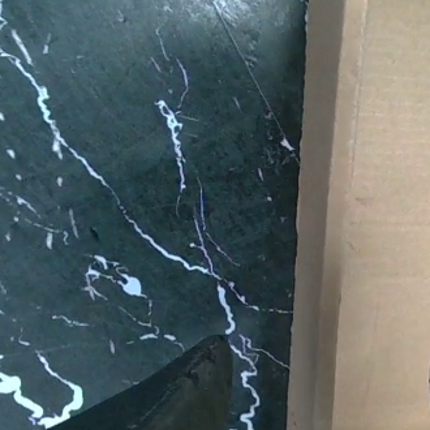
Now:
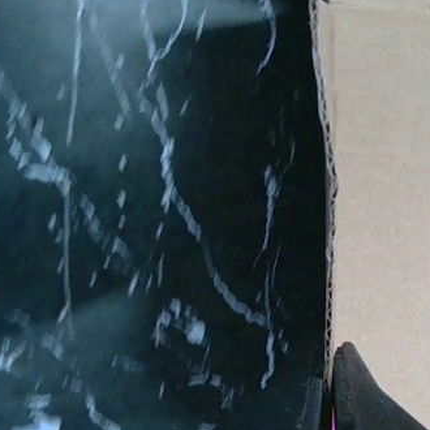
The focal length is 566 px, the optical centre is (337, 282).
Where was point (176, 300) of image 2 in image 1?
[100, 251]
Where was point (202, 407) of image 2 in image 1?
[162, 363]
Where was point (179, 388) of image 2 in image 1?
[130, 343]
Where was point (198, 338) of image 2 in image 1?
[136, 289]
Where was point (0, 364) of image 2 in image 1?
out of view
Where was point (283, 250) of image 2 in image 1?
[207, 188]
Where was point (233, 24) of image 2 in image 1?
out of view
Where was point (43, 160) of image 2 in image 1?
out of view
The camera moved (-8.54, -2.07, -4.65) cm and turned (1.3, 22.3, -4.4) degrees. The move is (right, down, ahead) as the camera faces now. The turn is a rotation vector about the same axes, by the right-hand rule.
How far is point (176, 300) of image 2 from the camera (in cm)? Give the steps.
Match in image 1: (100, 251)
Lens distortion: small
Corrected for the turn = (100, 251) rotated by (-1.3, -22.3, 4.4) degrees = (-224, 223)
Parallax in x = -224 - 176 = -400 px
Pixels from centre = -224 - 337 = -561 px
Depth = (focal length × move right - pixels from centre × move ahead) / parallax = (566 × (-8.54) - (-561) × (-4.65)) / (-400) = (-4833.64 - 2608.65) / (-400) = -7442.29 / (-400) = 18.6 cm
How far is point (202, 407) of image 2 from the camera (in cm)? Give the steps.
Match in image 1: (162, 363)
Lens distortion: small
Corrected for the turn = (162, 363) rotated by (-1.3, -22.3, 4.4) degrees = (-139, 371)
Parallax in x = -139 - 202 = -341 px
Pixels from centre = -139 - 337 = -476 px
Depth = (focal length × move right - pixels from centre × move ahead) / parallax = (566 × (-8.54) - (-476) × (-4.65)) / (-341) = (-4833.64 - 2213.4) / (-341) = -7047.04 / (-341) = 20.7 cm
